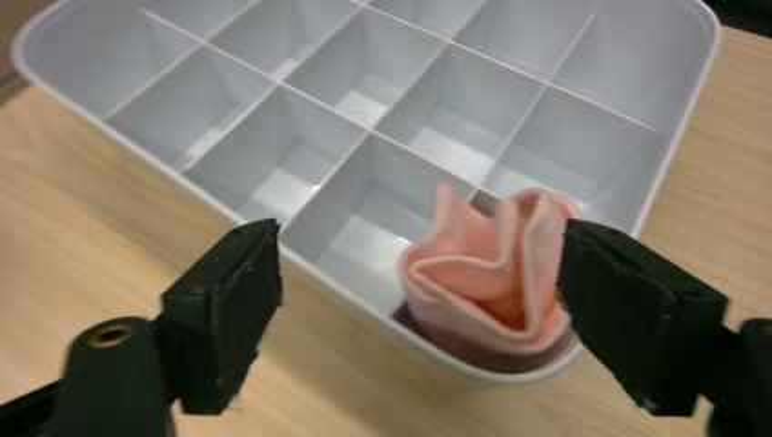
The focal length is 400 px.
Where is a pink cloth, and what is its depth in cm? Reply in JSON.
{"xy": [477, 272], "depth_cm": 13.6}
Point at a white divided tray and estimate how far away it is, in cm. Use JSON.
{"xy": [310, 106], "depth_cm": 21.7}
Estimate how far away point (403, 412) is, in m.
0.19
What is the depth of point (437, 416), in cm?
19.2
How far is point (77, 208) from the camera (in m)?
0.25
